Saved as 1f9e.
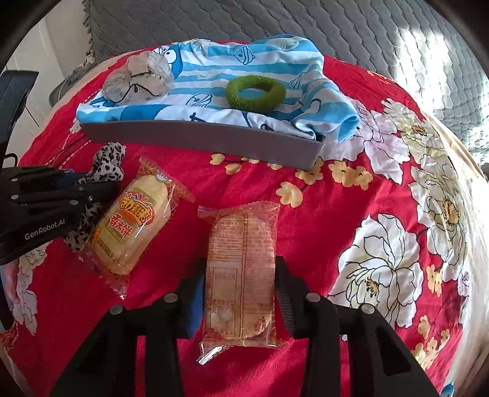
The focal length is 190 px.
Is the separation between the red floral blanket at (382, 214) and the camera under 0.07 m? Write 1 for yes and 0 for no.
0
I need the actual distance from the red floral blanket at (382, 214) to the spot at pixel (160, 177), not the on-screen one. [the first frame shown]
0.182 m.
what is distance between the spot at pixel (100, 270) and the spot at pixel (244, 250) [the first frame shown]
0.118 m.
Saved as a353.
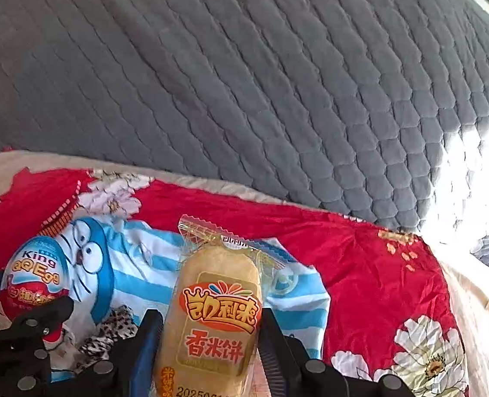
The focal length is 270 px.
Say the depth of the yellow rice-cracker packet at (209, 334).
0.091 m.
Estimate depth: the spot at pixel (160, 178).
0.460 m.
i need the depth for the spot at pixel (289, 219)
0.396 m.
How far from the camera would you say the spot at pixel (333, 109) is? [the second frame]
0.413 m.
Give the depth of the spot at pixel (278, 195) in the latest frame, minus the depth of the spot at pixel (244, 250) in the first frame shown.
0.407 m.
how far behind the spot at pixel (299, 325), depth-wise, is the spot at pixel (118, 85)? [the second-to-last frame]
0.110 m.
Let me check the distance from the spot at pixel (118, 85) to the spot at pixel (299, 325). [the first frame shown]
0.311 m.
